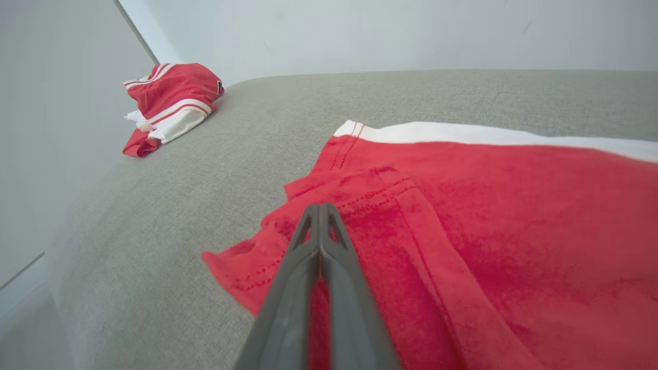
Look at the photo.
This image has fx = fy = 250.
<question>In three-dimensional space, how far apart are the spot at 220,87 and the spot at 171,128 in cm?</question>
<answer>12.4 centimetres</answer>
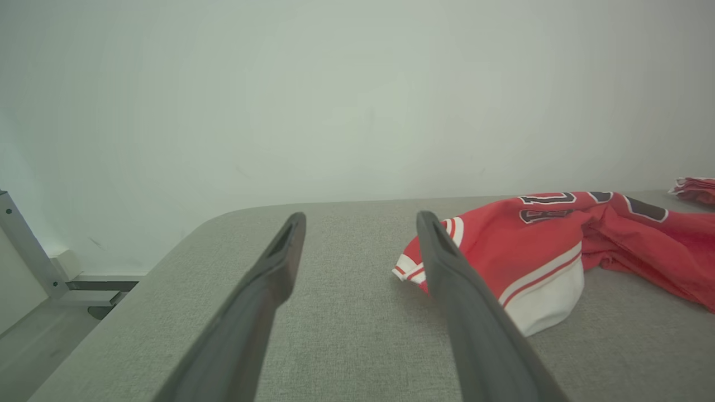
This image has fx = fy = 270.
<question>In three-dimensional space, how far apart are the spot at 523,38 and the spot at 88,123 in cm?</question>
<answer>98.4 centimetres</answer>
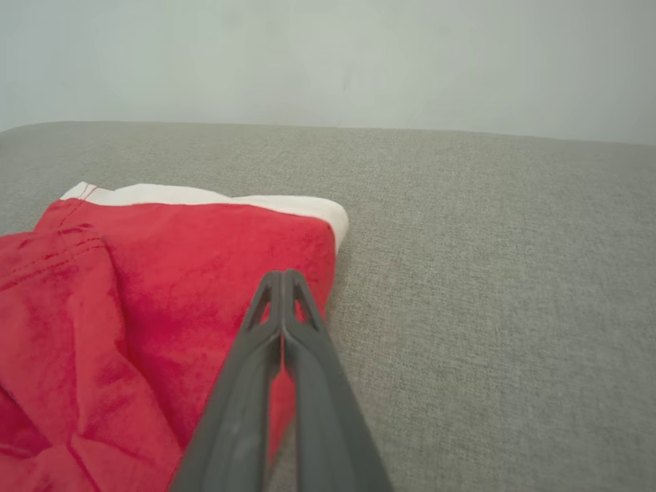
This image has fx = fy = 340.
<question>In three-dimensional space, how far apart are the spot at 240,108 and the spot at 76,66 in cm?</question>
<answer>34.4 centimetres</answer>
